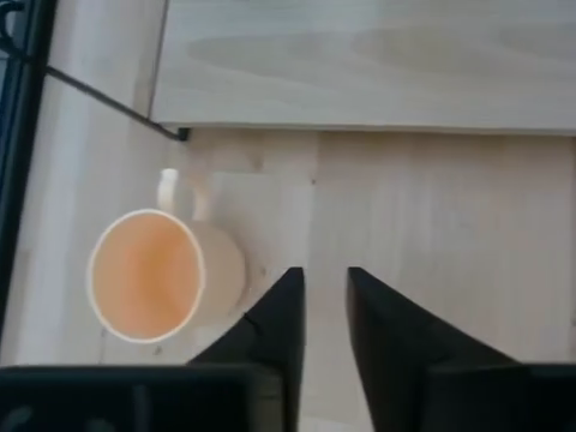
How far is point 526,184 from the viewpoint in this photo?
0.287 metres

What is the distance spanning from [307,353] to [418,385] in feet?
0.866

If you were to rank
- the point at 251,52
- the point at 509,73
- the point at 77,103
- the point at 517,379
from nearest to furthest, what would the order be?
the point at 517,379
the point at 509,73
the point at 251,52
the point at 77,103

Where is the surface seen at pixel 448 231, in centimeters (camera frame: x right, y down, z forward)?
(12.3, 1.2, 29.7)

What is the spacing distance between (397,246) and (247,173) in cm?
14.2

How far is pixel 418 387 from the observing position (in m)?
0.062

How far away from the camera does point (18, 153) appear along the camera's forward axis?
0.403 meters

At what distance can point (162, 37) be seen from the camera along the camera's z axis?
33.2 centimetres

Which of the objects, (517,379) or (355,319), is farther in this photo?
(355,319)

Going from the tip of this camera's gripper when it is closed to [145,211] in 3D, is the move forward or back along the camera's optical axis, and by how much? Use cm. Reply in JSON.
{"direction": "forward", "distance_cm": 15.1}

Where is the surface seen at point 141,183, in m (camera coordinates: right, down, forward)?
(-0.140, -0.031, 0.371)

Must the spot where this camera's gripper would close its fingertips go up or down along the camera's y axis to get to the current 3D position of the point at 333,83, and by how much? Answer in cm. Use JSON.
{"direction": "up", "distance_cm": 11.9}

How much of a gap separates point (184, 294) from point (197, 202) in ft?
0.272

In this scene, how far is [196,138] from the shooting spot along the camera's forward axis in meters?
0.362

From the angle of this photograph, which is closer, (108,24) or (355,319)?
(355,319)

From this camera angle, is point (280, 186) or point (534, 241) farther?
point (280, 186)

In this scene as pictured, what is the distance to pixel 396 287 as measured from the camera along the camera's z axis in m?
0.302

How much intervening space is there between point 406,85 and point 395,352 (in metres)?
0.246

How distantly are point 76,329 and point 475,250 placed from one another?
0.363 m

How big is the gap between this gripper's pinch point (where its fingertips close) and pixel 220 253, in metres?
0.177

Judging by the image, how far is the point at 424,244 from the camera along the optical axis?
0.300 metres

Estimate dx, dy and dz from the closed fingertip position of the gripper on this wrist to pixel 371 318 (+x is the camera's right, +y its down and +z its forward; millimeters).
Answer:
(6, 1, -28)

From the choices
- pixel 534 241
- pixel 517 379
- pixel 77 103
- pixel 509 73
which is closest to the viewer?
pixel 517 379

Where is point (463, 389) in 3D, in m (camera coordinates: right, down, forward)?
(0.022, 0.022, 0.049)

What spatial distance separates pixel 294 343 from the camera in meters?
0.069

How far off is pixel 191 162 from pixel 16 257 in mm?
215

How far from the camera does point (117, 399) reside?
0.035m
